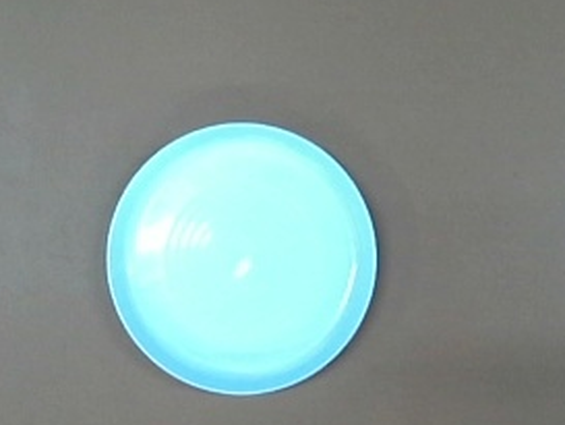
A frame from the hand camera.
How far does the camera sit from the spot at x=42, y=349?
Approx. 56.4 centimetres.
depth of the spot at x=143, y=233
Approx. 56.0 centimetres.
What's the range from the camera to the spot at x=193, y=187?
Approx. 56.4 centimetres.
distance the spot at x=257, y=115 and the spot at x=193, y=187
Approx. 6.9 centimetres.
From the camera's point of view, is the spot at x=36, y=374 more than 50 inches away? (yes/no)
No.
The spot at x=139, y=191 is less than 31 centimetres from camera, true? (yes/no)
No.
